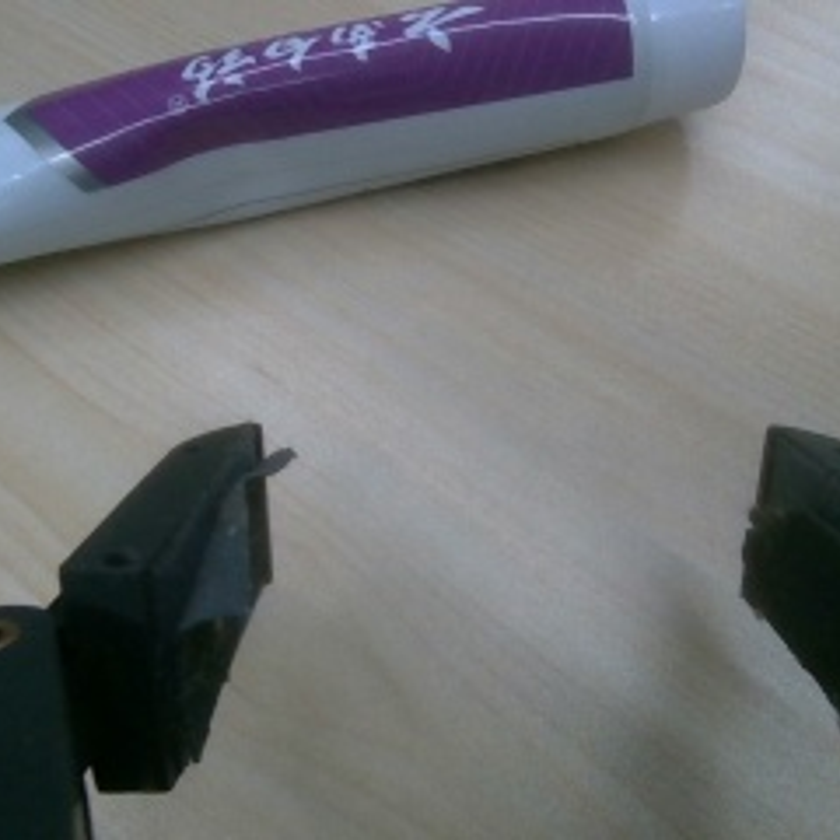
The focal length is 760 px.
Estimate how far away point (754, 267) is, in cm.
15.3
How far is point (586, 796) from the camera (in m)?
0.11
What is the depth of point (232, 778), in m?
0.11
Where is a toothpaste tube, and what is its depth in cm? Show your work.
Location: (299, 117)
Endpoints: (197, 58), (233, 218)
Size in the image = √((233 - 197)² + (218 - 58)²) = 164 px
Actual size ≈ 2.9 cm
Distance = focal length × actual size / size in the image = 760 × 2.9 / 164 = 13.4 cm
